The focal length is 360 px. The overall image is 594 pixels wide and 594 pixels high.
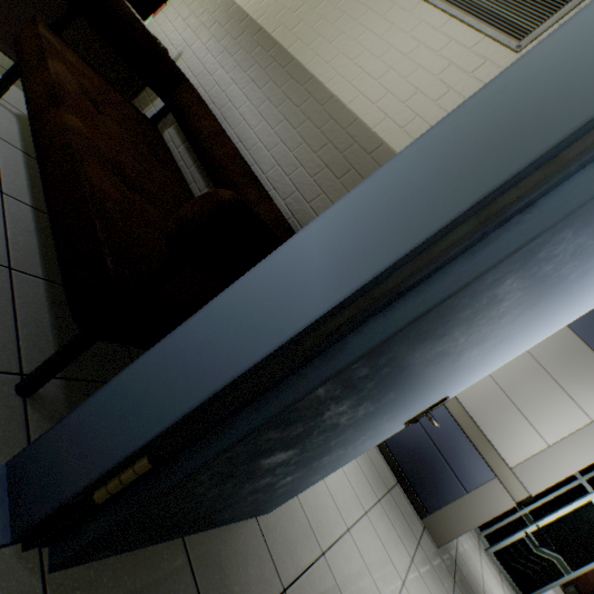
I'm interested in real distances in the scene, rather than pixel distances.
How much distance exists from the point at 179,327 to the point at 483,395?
426 cm

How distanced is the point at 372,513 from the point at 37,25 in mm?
3960

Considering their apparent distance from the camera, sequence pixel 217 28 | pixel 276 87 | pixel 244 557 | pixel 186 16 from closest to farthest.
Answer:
pixel 244 557 → pixel 276 87 → pixel 217 28 → pixel 186 16

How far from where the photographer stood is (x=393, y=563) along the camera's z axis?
8.91ft

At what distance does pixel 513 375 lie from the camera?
4.11 metres

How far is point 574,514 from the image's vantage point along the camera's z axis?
18.9 ft

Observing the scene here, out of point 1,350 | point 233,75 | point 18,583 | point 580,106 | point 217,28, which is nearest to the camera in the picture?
point 580,106

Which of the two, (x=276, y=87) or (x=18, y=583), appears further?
(x=276, y=87)

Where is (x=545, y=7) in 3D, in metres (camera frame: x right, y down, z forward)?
(1.17, -1.37, 1.67)

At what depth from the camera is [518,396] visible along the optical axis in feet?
13.2

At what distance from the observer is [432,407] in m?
1.52

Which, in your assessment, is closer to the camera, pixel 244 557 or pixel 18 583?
pixel 18 583

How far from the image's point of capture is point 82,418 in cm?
90

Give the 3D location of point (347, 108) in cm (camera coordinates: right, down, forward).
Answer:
(29, -106, 200)

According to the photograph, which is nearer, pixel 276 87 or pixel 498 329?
pixel 498 329

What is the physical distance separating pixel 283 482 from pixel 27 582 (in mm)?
770

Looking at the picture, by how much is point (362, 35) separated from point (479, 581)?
6043mm

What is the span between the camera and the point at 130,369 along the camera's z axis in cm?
89

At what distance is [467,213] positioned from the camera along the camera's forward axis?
0.67 metres

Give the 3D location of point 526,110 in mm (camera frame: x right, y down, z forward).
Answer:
(432, -350, 667)

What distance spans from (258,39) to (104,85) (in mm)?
1112

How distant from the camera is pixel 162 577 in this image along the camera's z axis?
1169 mm

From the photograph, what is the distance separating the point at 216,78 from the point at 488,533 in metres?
8.06
